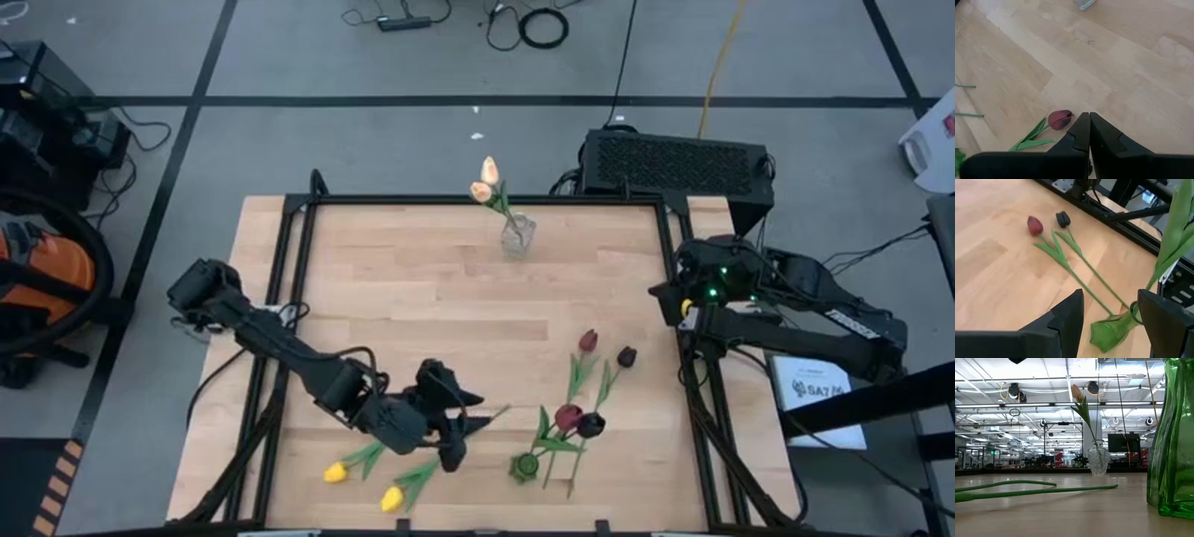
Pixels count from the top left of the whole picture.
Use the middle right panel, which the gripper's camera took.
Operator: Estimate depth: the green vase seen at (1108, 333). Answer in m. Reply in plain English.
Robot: Along the camera's viewing axis, the green vase seen at (1108, 333) is 0.304 m out.
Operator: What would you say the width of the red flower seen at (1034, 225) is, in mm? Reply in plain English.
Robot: The real width of the red flower seen at (1034, 225) is roughly 34 mm.
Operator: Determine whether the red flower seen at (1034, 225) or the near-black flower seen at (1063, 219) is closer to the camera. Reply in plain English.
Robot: Between the red flower seen at (1034, 225) and the near-black flower seen at (1063, 219), the one that comes first in depth is the red flower.
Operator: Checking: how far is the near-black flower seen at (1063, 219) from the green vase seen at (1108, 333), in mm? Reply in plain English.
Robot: The Euclidean distance from the near-black flower seen at (1063, 219) to the green vase seen at (1108, 333) measures 316 mm.
